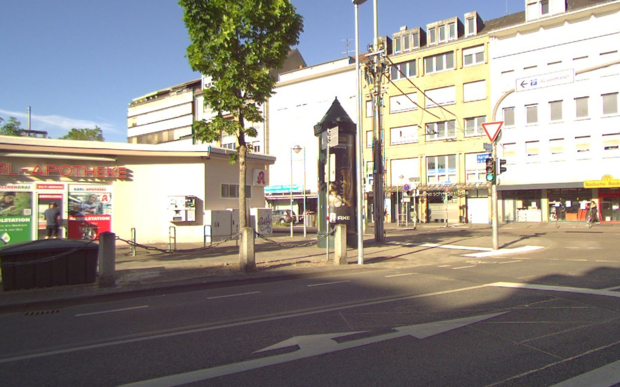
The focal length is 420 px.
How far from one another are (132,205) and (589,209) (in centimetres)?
3211

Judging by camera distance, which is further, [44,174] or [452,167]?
[452,167]

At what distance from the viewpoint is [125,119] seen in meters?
70.4

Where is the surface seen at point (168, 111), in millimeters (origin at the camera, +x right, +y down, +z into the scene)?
(-21368, -11862, 63725)

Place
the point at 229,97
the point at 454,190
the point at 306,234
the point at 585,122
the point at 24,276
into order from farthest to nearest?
the point at 454,190 → the point at 585,122 → the point at 306,234 → the point at 229,97 → the point at 24,276

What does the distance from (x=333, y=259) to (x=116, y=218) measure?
10.7 m

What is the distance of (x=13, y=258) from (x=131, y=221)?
9.76m

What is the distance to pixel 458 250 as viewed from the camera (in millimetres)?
13947

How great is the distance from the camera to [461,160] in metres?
38.1

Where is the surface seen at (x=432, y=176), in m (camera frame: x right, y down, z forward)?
(11.95, -1.57, 40.08)

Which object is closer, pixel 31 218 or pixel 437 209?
pixel 31 218

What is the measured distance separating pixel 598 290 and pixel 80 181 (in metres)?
17.4

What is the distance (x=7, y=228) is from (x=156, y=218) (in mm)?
5138

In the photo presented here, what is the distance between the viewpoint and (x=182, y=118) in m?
61.7

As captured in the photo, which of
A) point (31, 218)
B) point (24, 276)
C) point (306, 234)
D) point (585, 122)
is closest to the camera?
point (24, 276)

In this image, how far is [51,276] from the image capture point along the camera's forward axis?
826 centimetres

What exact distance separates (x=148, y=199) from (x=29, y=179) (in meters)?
4.21

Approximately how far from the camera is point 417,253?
528 inches

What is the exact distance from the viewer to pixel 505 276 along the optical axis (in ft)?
27.1

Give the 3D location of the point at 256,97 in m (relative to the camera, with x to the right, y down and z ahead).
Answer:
(-1.29, -2.23, 10.10)

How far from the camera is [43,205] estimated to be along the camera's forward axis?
1634cm

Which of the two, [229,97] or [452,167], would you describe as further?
[452,167]

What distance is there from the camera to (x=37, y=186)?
16218 mm
